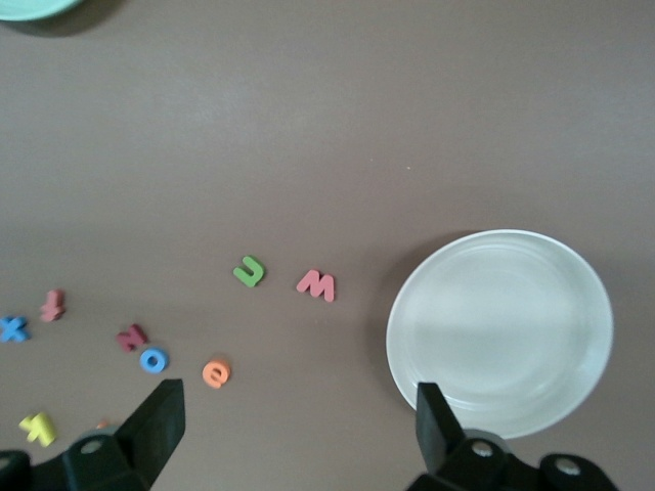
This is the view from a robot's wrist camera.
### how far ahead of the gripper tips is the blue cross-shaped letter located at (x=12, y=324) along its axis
Approx. 22.8 cm.

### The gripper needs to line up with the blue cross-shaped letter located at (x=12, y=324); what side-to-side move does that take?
30.5 cm to the left to line up with the blue cross-shaped letter located at (x=12, y=324).

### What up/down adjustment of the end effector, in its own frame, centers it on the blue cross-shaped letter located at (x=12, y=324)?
In gripper coordinates, the vertical correction needed to align with the blue cross-shaped letter located at (x=12, y=324) is 4.4 cm down.

